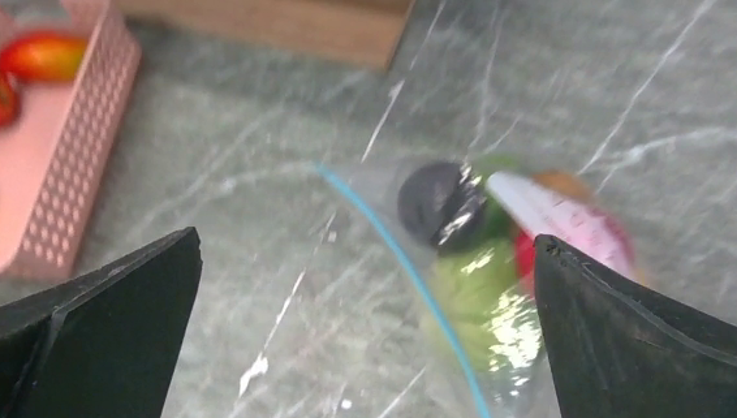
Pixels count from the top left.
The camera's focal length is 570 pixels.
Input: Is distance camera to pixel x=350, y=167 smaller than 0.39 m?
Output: No.
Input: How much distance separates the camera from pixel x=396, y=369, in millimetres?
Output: About 464 mm.
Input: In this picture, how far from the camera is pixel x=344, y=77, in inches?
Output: The depth is 22.9 in.
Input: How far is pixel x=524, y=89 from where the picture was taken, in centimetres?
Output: The camera is 54.1 cm from pixel x=524, y=89.
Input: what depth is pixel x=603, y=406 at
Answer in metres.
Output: 0.100 m.
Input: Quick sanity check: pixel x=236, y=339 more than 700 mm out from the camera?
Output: No.
